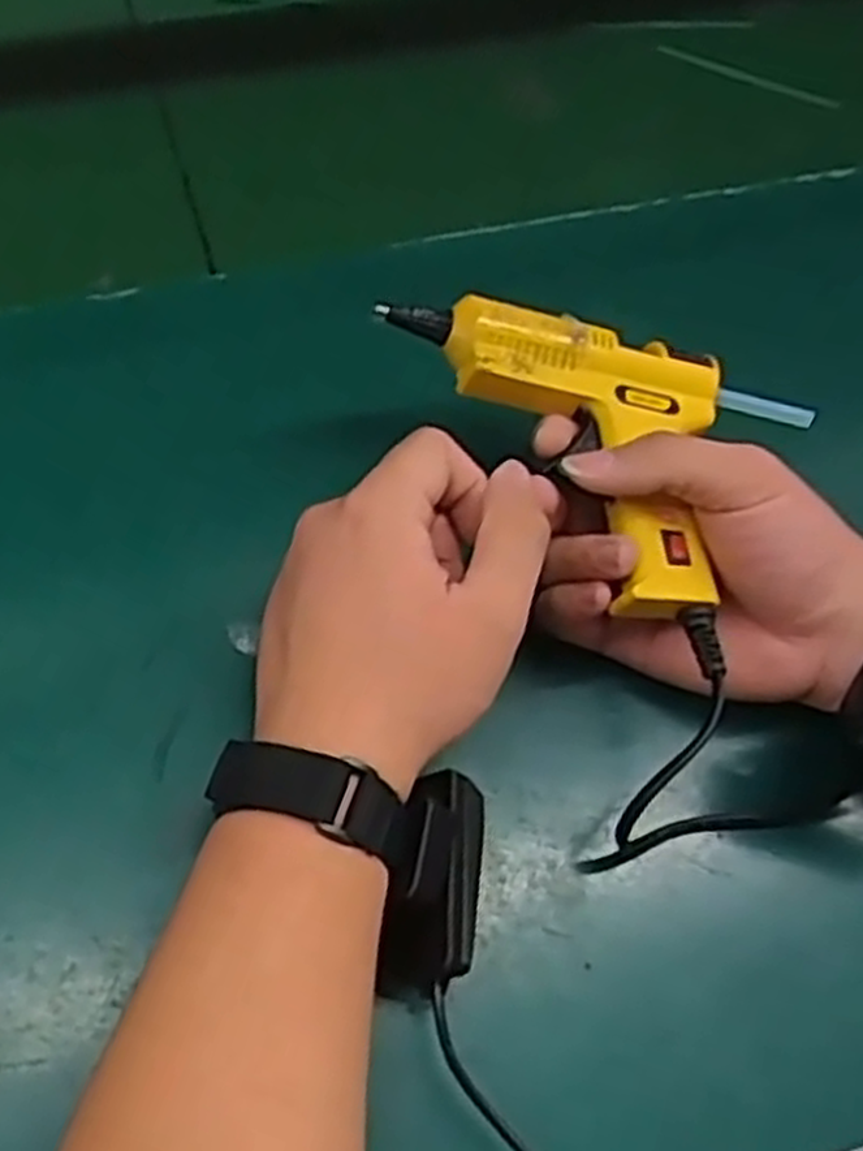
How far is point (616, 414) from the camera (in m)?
0.385
